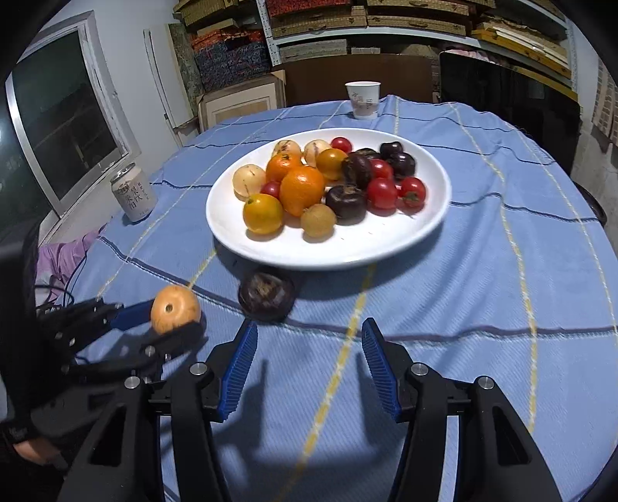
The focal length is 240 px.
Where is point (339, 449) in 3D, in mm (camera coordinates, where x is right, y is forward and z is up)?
(17, 106, -108)

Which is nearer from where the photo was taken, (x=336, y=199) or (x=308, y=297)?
(x=308, y=297)

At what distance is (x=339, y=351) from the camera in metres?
0.150

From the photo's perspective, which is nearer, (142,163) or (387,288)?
(387,288)

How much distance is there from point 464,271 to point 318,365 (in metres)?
0.136

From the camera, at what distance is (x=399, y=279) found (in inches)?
6.89

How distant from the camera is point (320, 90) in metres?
1.085

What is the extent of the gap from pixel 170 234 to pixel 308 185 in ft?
0.661

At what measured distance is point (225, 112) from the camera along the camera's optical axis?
4.068 ft

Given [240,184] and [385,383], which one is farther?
[240,184]

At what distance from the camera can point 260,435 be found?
119 millimetres

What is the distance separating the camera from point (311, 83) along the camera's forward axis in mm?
1069

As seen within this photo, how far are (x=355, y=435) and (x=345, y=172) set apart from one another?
23.0 cm

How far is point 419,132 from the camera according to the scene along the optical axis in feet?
1.207

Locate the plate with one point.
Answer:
(367, 247)

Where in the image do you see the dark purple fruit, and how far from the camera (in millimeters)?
(266,295), 166 millimeters

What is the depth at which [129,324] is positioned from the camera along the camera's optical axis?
14.5 cm

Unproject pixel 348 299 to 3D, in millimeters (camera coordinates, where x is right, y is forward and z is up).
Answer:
(28, 175, -27)

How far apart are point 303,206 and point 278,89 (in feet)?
4.301
